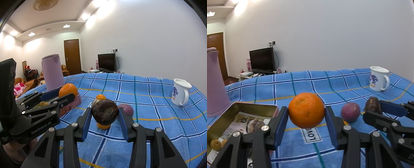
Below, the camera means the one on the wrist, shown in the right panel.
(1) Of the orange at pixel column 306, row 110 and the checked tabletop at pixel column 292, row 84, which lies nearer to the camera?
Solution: orange
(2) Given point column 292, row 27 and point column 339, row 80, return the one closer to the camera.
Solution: point column 339, row 80
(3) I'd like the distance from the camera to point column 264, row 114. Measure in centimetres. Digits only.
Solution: 24.2
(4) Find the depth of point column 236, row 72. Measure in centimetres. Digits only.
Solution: 269.8
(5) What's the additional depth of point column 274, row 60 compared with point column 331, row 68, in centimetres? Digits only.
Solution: 37.2
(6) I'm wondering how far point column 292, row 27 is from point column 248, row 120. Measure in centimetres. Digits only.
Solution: 160.0
